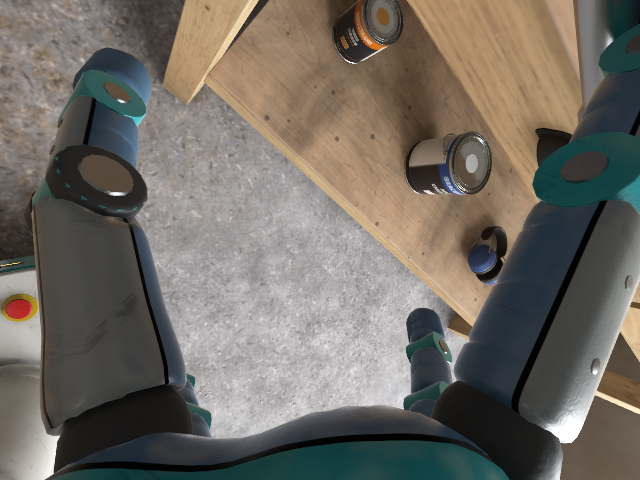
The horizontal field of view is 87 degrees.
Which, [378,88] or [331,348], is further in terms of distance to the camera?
[331,348]

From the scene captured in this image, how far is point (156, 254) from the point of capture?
0.866 metres

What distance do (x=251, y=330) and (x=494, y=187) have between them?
2.977 ft

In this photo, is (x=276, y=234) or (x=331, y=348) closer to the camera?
(x=276, y=234)

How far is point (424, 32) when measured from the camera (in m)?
0.892

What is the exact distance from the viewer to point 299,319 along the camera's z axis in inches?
43.07

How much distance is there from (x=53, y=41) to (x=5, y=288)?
53.6cm

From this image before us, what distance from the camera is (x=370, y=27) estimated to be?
0.675 metres

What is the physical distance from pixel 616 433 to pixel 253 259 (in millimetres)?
2008

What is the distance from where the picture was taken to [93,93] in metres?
0.070

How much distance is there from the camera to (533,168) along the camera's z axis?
38.2 cm

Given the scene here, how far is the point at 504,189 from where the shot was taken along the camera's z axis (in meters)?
1.138

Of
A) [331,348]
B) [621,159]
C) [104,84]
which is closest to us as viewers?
[621,159]

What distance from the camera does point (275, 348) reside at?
1064 millimetres

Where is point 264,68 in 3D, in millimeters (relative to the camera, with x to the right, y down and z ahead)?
(-115, -357, 699)

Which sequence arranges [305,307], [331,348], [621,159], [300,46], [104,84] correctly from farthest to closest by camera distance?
1. [331,348]
2. [305,307]
3. [300,46]
4. [104,84]
5. [621,159]

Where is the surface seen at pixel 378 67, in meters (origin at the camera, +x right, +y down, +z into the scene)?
(0.145, -0.428, 0.835)

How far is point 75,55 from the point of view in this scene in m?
0.740

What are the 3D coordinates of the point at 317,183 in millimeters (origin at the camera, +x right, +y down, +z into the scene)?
(-6, -147, 873)

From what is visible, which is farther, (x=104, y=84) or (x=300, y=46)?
(x=300, y=46)

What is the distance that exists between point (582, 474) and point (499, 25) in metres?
2.252

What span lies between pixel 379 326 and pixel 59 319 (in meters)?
1.287

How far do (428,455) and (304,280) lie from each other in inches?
41.88
